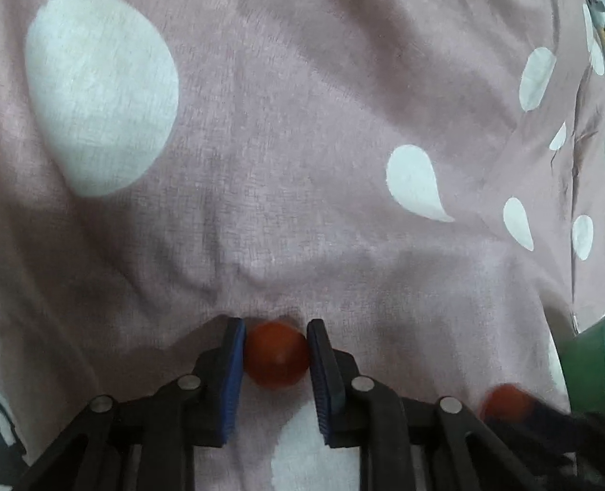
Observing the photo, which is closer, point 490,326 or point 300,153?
point 300,153

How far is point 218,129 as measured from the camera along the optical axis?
100 mm

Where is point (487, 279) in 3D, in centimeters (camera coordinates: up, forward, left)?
(-2.3, 17.5, -13.0)

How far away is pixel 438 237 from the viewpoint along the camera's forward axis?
0.516ft

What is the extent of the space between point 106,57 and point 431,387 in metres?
0.209

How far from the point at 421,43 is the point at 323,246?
0.126m

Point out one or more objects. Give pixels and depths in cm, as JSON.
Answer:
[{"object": "small red tomato", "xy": [277, 360], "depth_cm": 10.4}, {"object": "pink spotted cloth", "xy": [279, 182], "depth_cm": 12.0}]

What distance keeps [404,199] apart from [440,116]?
6.9 cm

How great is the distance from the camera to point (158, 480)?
1.61 inches

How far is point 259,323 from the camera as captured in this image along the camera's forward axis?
11.9cm

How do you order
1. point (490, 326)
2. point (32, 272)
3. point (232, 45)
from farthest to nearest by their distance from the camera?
point (490, 326), point (232, 45), point (32, 272)

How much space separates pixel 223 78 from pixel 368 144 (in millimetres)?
96

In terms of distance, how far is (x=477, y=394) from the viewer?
14.5 cm

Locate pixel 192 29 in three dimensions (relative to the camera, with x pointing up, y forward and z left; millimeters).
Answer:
(84, 84, 40)

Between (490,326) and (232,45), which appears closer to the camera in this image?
(232,45)

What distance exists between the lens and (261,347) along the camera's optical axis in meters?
0.106

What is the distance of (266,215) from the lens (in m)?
0.114

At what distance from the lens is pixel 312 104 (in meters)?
0.134
